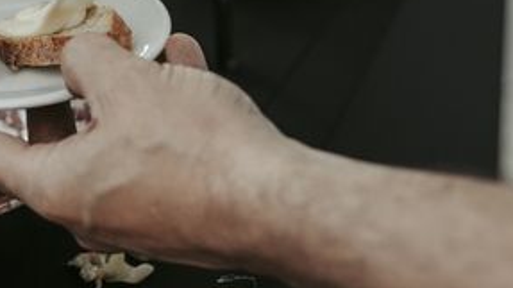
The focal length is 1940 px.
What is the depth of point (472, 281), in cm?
80.5
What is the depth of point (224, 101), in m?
0.909
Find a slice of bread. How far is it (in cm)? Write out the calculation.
Location: (58, 40)
Endpoints: (0, 54), (126, 24)
Apparent span = sqrt((126 - 0)^2 + (54 - 24)^2) = 130 px
Physical span: about 6.8 cm
Distance from the camera = focal length * physical span / apparent span = 1940 * 6.8 / 130 = 101.5 cm
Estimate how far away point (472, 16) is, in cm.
179.2
